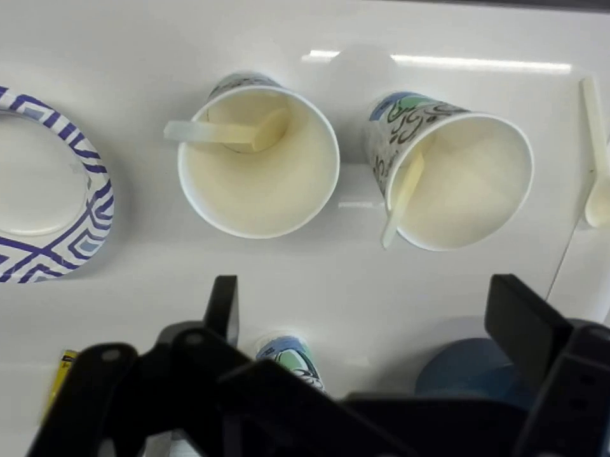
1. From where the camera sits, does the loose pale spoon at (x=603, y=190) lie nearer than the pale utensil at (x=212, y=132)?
No
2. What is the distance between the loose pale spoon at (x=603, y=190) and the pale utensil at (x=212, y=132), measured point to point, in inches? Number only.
14.2
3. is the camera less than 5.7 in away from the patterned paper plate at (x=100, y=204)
No
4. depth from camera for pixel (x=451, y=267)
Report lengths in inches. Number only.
17.9
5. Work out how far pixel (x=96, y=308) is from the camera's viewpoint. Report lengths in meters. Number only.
0.412
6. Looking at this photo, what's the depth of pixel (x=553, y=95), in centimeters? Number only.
38.1
